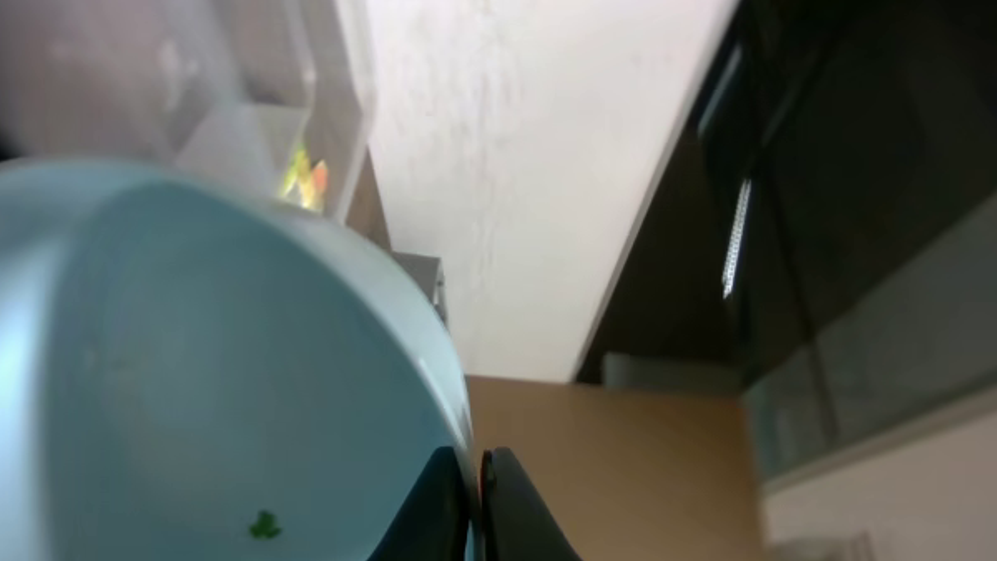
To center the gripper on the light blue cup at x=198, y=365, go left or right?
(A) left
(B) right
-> (A) left
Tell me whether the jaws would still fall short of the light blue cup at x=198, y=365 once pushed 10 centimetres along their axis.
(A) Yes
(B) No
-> (B) No
